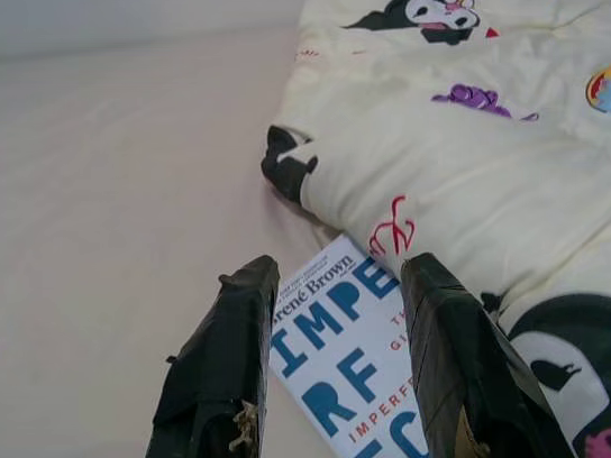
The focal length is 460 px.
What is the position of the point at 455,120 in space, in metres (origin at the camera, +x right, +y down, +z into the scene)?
(0.121, -0.088, 0.368)

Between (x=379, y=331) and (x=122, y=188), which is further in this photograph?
(x=122, y=188)

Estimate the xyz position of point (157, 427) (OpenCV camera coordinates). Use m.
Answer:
(-0.021, 0.028, 0.064)

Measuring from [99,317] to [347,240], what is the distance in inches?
10.64

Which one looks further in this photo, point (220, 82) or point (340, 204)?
point (220, 82)

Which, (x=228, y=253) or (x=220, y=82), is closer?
(x=228, y=253)

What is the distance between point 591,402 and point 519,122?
0.218 metres

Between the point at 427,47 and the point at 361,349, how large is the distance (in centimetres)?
44.0

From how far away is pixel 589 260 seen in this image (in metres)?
0.268

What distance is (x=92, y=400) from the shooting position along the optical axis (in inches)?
16.12

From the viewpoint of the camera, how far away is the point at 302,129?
1.744 ft

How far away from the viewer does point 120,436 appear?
382mm

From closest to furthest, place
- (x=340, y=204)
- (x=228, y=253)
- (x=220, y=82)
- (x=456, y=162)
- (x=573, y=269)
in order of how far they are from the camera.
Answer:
1. (x=573, y=269)
2. (x=456, y=162)
3. (x=340, y=204)
4. (x=228, y=253)
5. (x=220, y=82)

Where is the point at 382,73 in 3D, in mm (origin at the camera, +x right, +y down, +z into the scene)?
(99, -202, 589)

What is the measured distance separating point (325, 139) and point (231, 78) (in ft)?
1.347

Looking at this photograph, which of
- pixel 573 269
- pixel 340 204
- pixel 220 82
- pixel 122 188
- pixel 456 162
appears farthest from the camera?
pixel 220 82

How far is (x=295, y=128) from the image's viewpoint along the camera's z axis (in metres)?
0.538

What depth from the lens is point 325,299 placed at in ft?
1.389

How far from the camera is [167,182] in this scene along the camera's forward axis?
615 millimetres

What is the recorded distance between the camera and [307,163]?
1.465ft

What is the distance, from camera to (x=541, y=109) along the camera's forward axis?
1.664 ft

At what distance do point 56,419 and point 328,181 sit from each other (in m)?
0.324

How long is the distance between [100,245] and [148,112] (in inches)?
12.42
